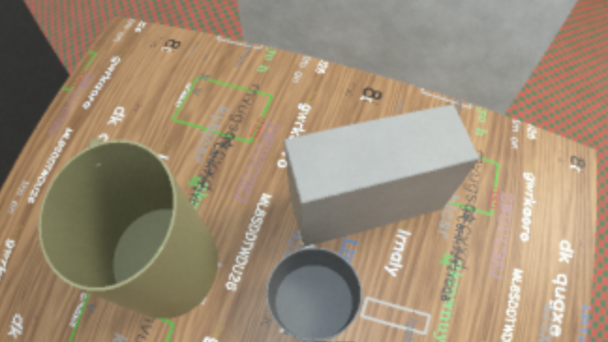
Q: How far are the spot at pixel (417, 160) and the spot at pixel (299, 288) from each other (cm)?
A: 12 cm
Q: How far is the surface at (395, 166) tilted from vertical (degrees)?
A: 90°
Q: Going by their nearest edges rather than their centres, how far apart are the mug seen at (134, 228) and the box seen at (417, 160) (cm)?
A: 6 cm
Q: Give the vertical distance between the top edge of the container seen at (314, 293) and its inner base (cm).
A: 4 cm
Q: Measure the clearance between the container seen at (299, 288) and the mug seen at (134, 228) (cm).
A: 4 cm
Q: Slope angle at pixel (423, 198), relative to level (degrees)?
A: 90°
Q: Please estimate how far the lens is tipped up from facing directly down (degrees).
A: 27°
